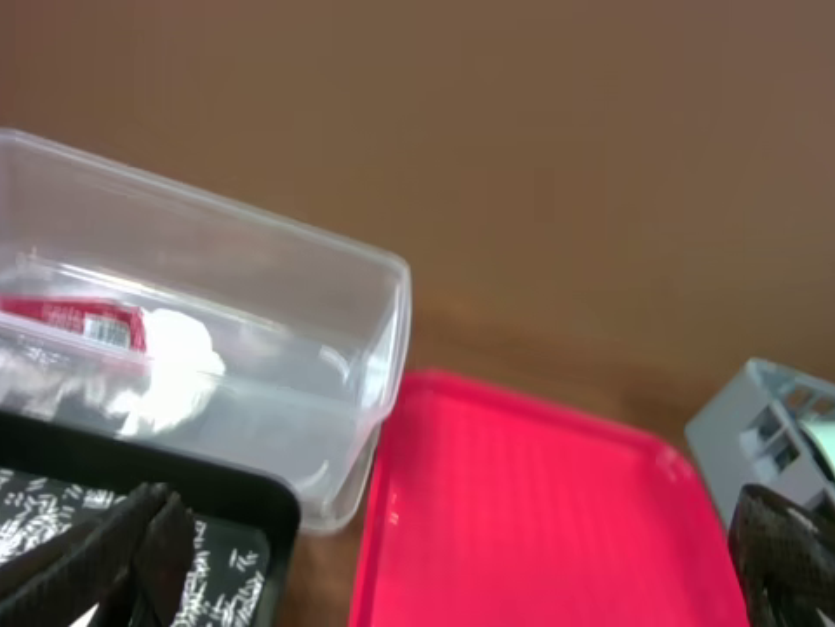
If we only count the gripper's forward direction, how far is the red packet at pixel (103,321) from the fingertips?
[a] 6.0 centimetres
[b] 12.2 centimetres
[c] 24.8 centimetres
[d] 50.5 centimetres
c
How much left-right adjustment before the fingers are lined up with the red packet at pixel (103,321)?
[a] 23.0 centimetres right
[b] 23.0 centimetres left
b
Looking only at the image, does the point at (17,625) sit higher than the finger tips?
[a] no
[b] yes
a
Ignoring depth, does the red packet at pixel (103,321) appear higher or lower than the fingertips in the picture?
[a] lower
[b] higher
b
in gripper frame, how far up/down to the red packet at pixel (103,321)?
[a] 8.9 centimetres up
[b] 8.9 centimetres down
b
